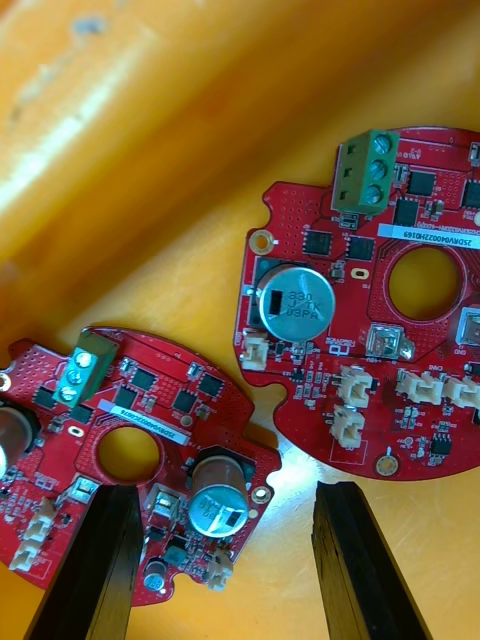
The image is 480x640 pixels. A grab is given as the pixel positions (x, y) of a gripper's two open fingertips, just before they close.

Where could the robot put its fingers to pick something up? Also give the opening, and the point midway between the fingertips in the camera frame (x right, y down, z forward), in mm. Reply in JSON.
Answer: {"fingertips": [[47, 341], [136, 380]], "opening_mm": 26, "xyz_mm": [-38, 14, 108]}

